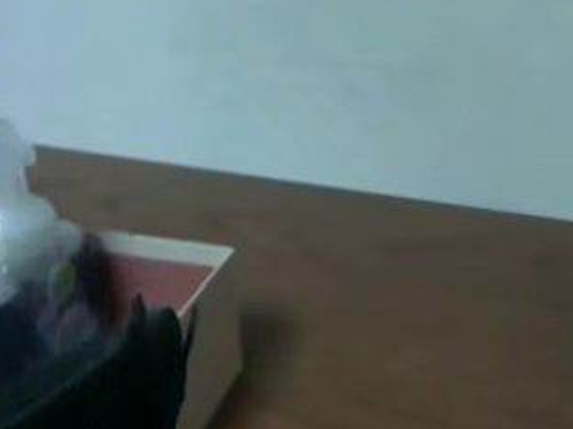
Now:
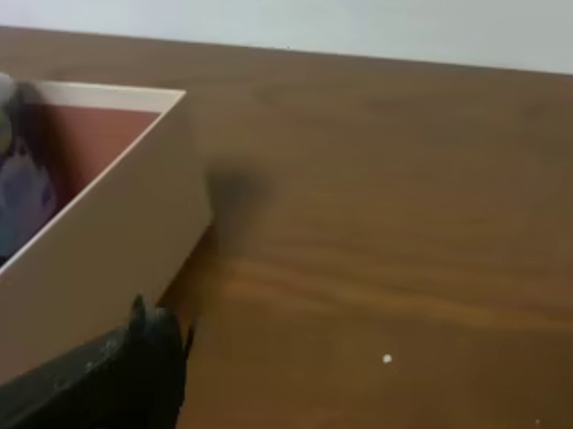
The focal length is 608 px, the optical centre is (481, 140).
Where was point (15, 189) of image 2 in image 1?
[69, 334]
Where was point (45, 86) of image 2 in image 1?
[109, 237]
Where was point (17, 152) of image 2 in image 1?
[76, 300]
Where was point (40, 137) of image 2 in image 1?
[97, 284]
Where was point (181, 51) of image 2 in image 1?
[226, 183]
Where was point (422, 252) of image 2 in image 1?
[440, 413]
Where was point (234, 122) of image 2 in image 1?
[269, 261]
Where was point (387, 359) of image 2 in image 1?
out of view
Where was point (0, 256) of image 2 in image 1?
hidden
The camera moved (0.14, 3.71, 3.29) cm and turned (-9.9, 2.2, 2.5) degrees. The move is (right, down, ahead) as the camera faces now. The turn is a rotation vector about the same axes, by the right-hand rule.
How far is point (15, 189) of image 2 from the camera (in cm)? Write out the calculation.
Match in image 1: (69, 334)
Lens distortion: too large to triangulate
Estimated depth ≈ 32.4 cm
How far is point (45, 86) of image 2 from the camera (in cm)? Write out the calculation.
Match in image 1: (109, 237)
Lens distortion: small
Corrected for the turn = (109, 237) rotated by (9.9, -2.2, -2.5) degrees = (84, 149)
Shift in y = 149 − 86 = 63 px
Pixels from centre = 149 − 140 = 9 px
Depth = (focal length × move down − pixels from centre × move ahead) / shift = (608 × 3.71 − 9 × 3.29) / 63 = (2255.68 − 29.61) / 63 = 2226.07 / 63 = 35.3 cm
